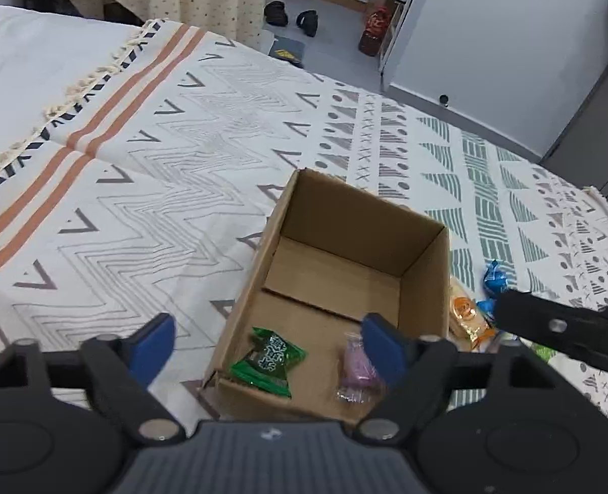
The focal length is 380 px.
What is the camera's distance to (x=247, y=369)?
279 mm

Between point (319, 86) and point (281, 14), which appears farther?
point (281, 14)

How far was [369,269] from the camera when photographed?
40.2 centimetres

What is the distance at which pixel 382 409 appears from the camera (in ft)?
0.224

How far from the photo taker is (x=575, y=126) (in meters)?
1.411

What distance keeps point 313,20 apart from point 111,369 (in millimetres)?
2105

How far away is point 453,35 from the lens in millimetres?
1323

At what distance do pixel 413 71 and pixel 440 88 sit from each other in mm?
153

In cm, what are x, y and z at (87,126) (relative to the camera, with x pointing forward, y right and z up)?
(43.9, -29.8, 16.6)

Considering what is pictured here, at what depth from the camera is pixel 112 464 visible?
4.7 centimetres

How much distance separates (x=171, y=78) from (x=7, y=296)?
0.440 metres

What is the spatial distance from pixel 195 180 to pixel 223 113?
158 mm

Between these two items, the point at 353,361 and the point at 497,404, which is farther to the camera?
the point at 353,361

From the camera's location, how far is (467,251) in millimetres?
484

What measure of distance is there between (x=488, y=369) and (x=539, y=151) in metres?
2.014

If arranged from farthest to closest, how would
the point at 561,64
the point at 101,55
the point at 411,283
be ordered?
the point at 561,64 → the point at 101,55 → the point at 411,283

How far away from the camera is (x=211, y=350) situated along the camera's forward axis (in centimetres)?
31.0

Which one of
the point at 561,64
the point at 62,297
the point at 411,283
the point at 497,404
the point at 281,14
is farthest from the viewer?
the point at 281,14

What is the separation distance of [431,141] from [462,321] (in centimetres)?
36.9

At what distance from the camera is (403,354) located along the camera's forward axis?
102 mm

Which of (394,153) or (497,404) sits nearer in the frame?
(497,404)

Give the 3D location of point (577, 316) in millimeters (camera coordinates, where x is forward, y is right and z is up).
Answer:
(109, 101, -26)

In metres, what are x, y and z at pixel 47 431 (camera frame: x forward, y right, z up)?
(0.049, -0.044, -0.034)
